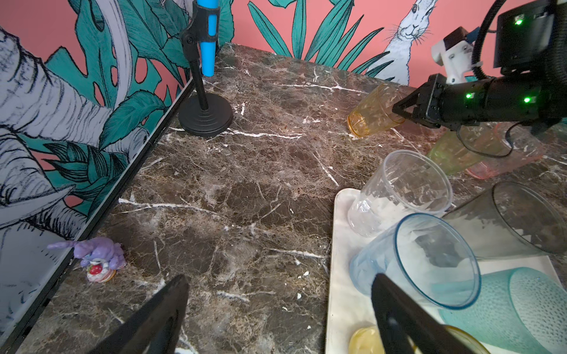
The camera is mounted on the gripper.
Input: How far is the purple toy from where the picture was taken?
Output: 24.5 cm
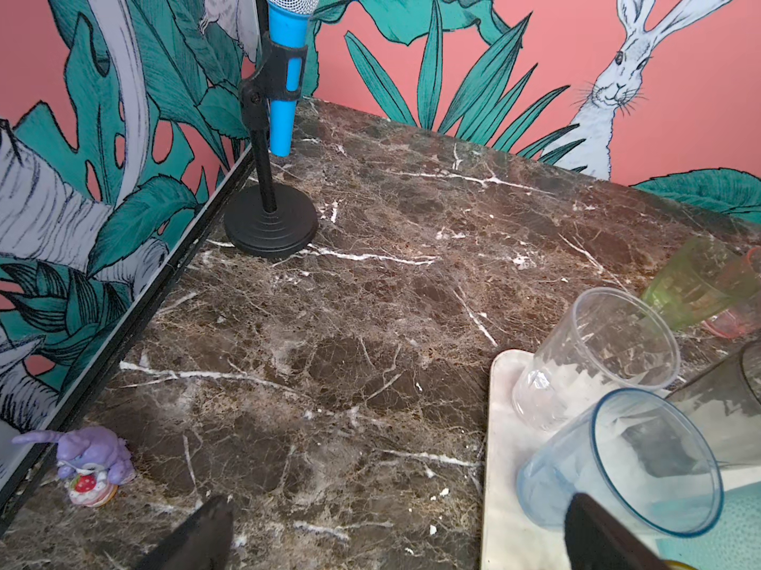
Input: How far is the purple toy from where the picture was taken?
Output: 25.6 cm
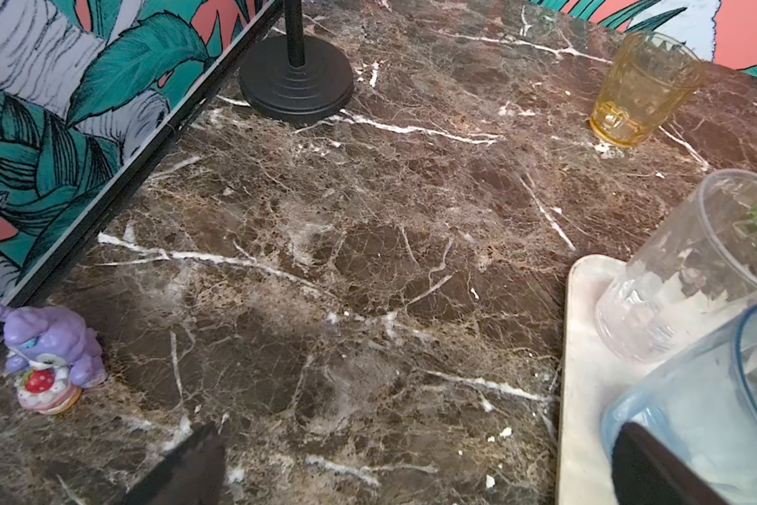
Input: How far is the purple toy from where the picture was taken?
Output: 22.7 cm
